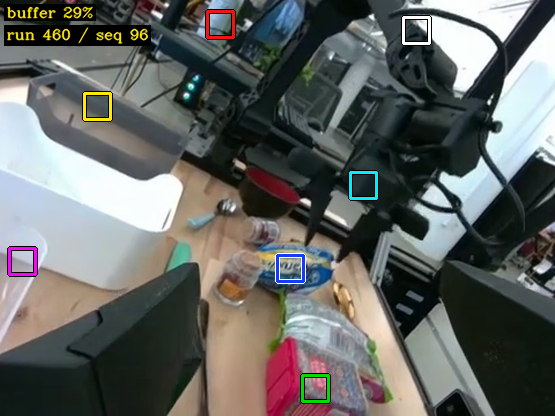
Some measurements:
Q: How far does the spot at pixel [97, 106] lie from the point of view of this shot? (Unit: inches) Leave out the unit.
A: 25.5
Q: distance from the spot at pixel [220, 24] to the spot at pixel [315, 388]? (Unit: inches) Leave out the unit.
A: 54.7
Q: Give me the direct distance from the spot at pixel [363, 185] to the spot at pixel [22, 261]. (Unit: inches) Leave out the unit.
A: 13.0
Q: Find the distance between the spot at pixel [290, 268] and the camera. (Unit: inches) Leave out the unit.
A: 18.9
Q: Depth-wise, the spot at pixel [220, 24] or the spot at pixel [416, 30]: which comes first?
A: spot at pixel [416, 30]
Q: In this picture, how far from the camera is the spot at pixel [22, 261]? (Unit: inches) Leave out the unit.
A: 13.1
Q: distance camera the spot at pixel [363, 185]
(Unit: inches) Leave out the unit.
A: 15.6
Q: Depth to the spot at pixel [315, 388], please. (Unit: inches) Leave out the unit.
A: 12.7
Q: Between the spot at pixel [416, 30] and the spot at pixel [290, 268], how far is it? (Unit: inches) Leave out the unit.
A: 12.7
